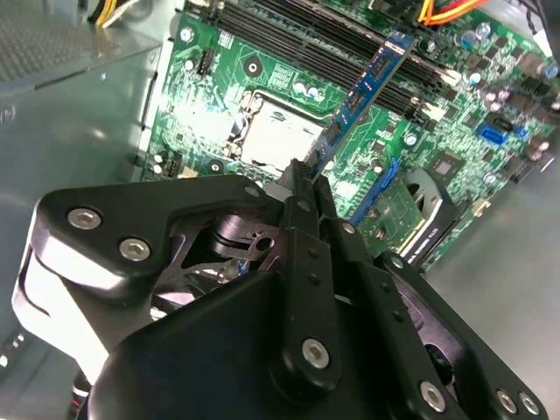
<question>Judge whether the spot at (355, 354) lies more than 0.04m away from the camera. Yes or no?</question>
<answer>Yes</answer>
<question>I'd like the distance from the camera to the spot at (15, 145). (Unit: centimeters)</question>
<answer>Along the camera's viewing axis, the spot at (15, 145) is 11cm out.</answer>
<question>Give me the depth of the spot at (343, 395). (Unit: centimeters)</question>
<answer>The camera sees the spot at (343, 395) at a depth of 7cm.</answer>
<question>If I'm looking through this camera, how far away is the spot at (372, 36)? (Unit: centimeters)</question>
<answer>The spot at (372, 36) sits 20cm from the camera.</answer>
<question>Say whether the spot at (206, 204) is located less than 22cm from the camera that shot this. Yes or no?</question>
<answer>Yes</answer>
